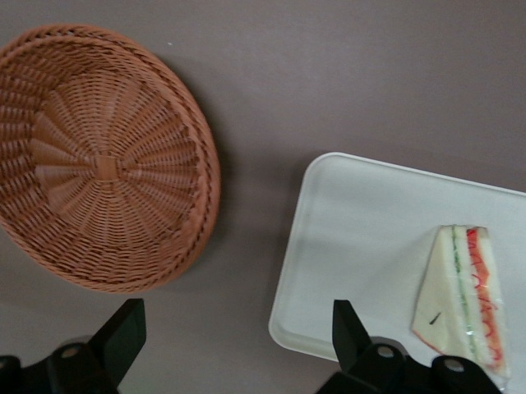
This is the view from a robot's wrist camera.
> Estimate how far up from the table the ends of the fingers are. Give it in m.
0.220
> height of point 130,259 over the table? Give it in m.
0.022
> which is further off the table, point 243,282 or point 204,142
point 204,142
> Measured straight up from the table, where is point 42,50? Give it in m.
0.048
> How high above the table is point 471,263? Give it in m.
0.036
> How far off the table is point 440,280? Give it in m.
0.035
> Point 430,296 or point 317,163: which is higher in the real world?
point 430,296
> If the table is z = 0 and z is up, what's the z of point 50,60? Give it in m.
0.036
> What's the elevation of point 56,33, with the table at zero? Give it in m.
0.054
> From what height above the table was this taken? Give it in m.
0.359
